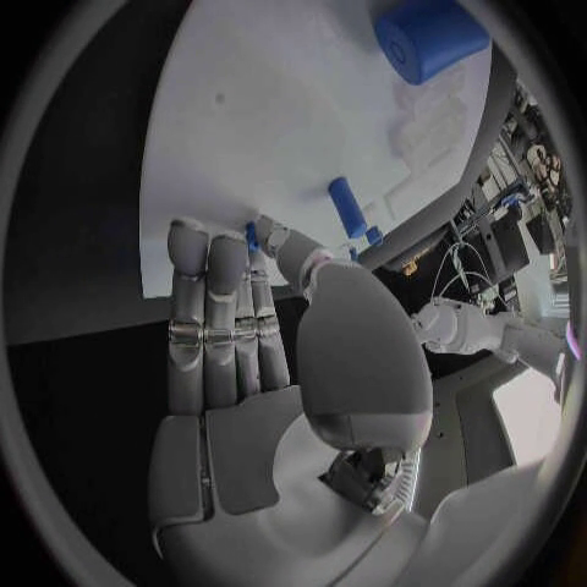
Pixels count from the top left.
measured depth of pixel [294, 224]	165 mm
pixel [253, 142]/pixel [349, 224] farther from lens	Pixel [349, 224]
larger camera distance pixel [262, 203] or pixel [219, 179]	Pixel [262, 203]
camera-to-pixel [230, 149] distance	75 mm
